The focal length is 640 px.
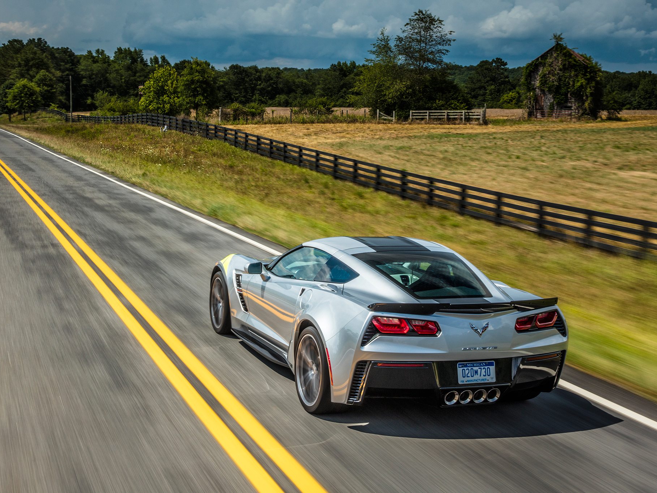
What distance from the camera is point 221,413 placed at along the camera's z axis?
465cm

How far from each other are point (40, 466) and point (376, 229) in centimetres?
1332

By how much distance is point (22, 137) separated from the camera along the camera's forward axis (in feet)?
170

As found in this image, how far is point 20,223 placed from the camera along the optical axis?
44.9 ft

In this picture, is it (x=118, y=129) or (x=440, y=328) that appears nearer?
(x=440, y=328)

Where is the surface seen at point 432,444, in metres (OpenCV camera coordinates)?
(0.70, 1.33, 4.31)

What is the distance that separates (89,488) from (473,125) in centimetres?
6023

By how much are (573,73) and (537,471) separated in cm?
6015

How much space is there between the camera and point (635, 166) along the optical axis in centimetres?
3181

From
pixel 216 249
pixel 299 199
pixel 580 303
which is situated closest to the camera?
pixel 580 303

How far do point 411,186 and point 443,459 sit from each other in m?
18.8

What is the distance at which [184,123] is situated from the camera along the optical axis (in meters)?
47.1

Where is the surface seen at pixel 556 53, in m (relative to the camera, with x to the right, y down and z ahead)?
(20.88, -17.60, 59.01)

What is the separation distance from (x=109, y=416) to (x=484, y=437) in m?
2.65

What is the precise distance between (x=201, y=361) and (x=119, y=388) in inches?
34.2

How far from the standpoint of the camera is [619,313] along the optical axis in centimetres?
950

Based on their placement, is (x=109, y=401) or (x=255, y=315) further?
(x=255, y=315)

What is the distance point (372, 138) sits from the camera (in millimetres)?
49469

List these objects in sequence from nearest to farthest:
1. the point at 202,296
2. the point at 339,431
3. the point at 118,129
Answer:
the point at 339,431, the point at 202,296, the point at 118,129

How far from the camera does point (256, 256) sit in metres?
11.3

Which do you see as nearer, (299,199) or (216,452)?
(216,452)

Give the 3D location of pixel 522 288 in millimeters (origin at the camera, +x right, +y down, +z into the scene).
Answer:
(3081, 666, 10255)

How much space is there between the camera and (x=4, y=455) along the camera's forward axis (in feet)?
12.9
